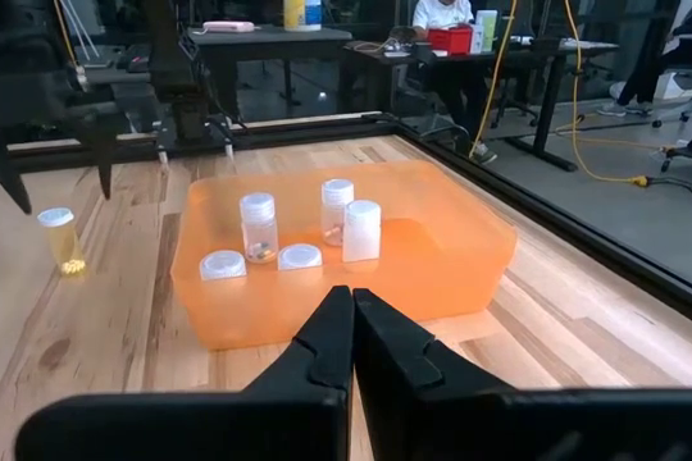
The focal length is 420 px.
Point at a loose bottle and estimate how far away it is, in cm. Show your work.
Pixel: (58, 241)
Opposite edges: (52, 208), (78, 272)
Size in pixels = sqrt((78 - 52)^2 + (272 - 208)^2) = 69 px
True size ≈ 6.5 cm
Distance = focal length * true size / size in pixels = 420 * 6.5 / 69 = 39.6 cm
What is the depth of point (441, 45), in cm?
254.5
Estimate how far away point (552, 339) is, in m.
0.306
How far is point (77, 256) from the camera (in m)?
0.408
